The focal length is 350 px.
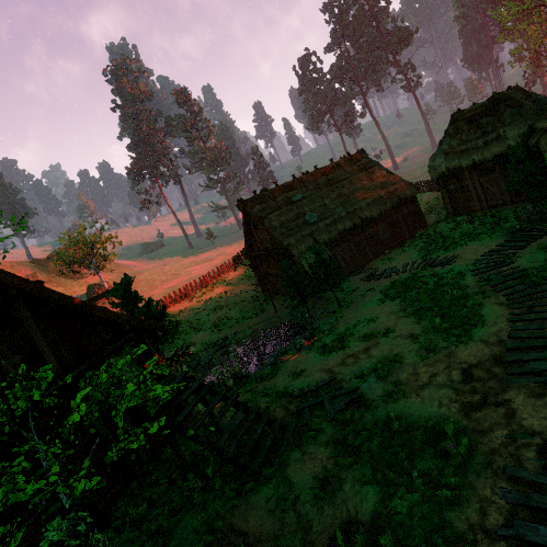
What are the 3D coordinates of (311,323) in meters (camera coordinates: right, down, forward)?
(2.07, 2.62, 19.04)

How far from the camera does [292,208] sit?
82.6ft

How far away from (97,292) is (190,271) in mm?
12499

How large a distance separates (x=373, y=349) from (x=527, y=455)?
604 cm

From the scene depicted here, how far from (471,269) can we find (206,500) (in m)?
12.9

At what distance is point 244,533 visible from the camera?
24.8ft

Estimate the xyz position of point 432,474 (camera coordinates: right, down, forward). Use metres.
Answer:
(2.84, 3.54, 6.48)

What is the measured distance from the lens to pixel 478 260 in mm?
15171

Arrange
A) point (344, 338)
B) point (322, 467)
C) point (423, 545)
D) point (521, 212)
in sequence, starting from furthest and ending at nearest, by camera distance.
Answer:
point (521, 212), point (344, 338), point (322, 467), point (423, 545)

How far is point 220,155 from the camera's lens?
74667mm

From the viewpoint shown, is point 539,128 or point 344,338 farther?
point 539,128

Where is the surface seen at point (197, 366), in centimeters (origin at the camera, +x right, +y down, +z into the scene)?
(-434, 527, 2089)

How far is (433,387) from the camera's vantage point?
9159 millimetres

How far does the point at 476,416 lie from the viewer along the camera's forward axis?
7641 millimetres

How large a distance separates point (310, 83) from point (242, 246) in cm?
3843

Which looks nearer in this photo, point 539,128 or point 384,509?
point 384,509

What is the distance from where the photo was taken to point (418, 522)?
19.6ft

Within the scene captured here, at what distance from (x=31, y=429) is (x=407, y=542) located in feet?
22.3

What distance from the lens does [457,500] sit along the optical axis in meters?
5.96

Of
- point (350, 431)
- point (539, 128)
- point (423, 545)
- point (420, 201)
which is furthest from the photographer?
point (420, 201)

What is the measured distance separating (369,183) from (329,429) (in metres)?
21.8

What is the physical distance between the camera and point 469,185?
22.0 meters

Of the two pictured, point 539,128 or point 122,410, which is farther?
point 539,128
